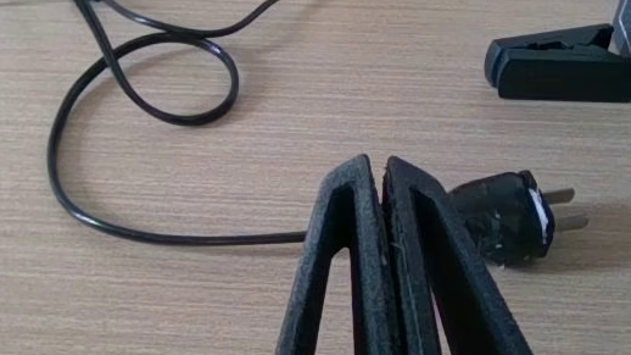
How far does the camera sit from the surface at <372, 20> in centimeters? Leave out the unit. Answer: 39.0
Can you tell me which is farther away, the black power plug near <503, 217> or the black clip near <558, 67>? Answer: black clip
Compare the depth of the surface at <581, 321> and the surface at <31, 20>; which is closer to the camera? Answer: surface at <581, 321>
Of the surface at <545, 319> and the surface at <246, 182>, which one is farther from the camera? Answer: surface at <246, 182>
What's the depth of the surface at <119, 78> in this frame in centimeters? Leave out the unit. Answer: 34.4
